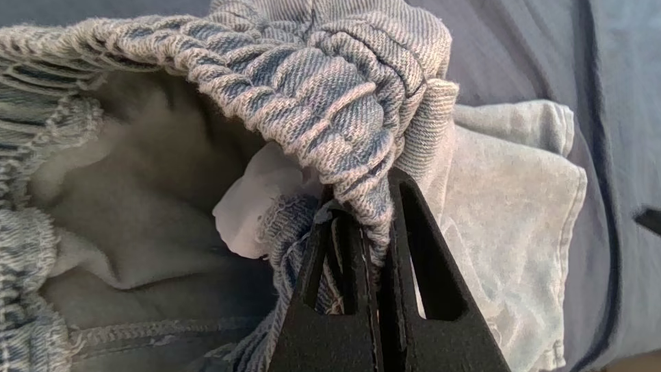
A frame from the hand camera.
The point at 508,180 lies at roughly 0.385 m from the camera.
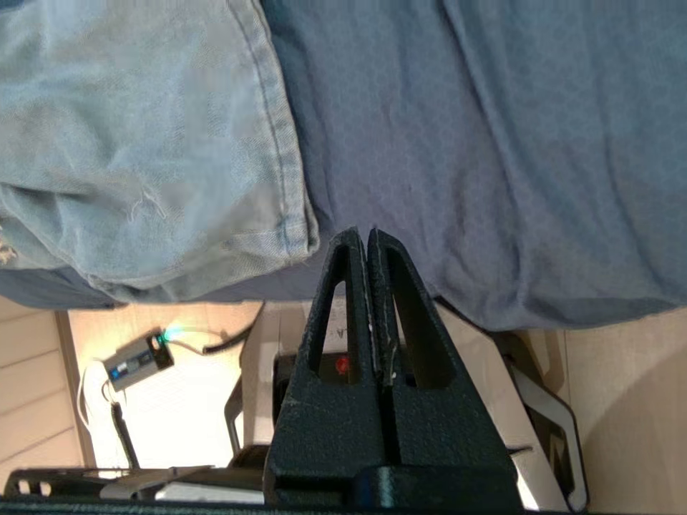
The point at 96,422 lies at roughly 1.661 m from the camera.
